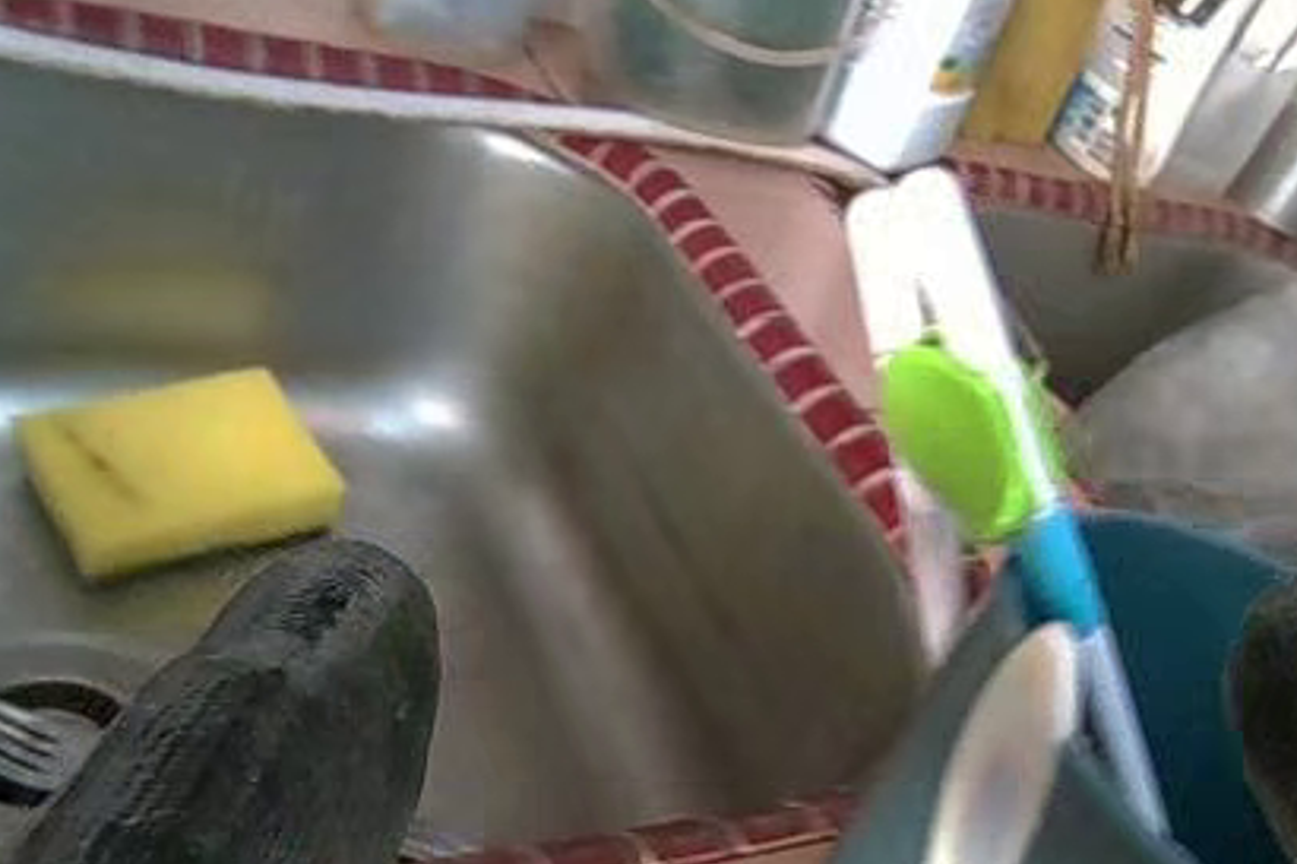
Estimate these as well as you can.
- Which is the closer of the two, the toothbrush at column 1048, row 552 or the yellow sponge at column 185, row 466?
= toothbrush
- What size is the yellow sponge at column 185, row 466 along its longest edge? Answer in cm.
= 9.5
- Report the depth value at the drain at column 80, row 685. Answer in cm.
= 40.8
